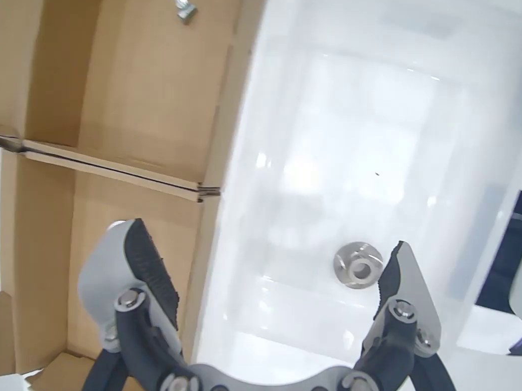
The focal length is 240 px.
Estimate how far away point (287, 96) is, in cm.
26.5
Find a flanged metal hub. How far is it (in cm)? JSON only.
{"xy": [356, 266], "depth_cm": 26.8}
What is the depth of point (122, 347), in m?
0.067
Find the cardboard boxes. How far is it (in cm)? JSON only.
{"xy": [48, 112], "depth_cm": 25.8}
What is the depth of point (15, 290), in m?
0.282
